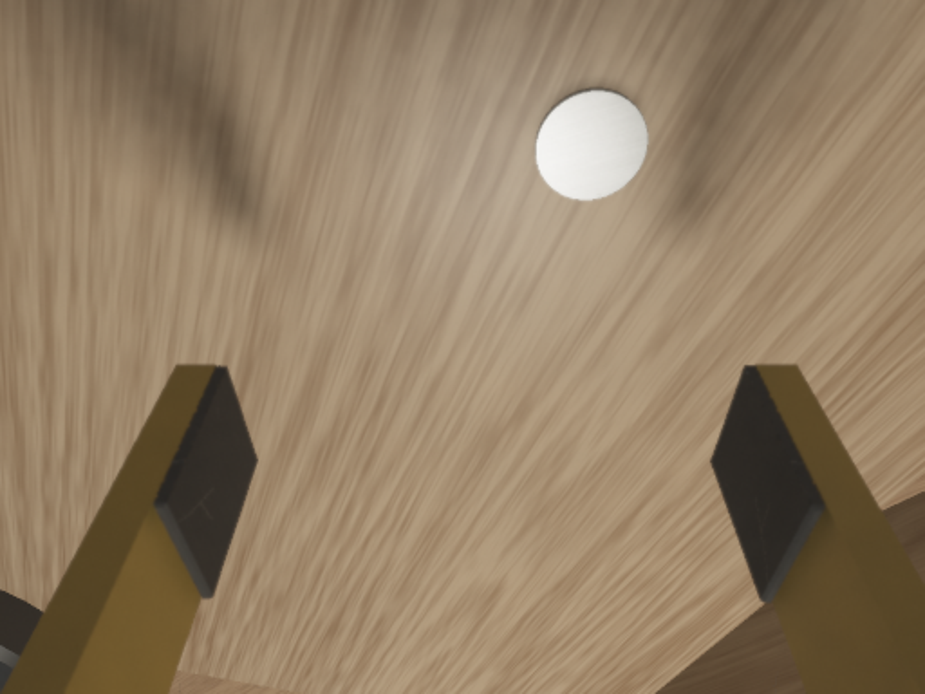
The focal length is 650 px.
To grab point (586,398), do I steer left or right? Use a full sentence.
With respect to the fingers, point (586,398) is located on the right.
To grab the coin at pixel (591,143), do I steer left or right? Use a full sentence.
With respect to the fingers, the coin at pixel (591,143) is located on the right.
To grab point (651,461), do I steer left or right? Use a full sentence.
With respect to the fingers, point (651,461) is located on the right.
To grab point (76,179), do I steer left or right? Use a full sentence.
With respect to the fingers, point (76,179) is located on the left.
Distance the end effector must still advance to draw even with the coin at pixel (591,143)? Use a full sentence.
Counting only the direction the gripper points, the coin at pixel (591,143) is ahead of the jaw tips by 0.052 m.
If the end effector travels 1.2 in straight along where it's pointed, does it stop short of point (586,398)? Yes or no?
yes
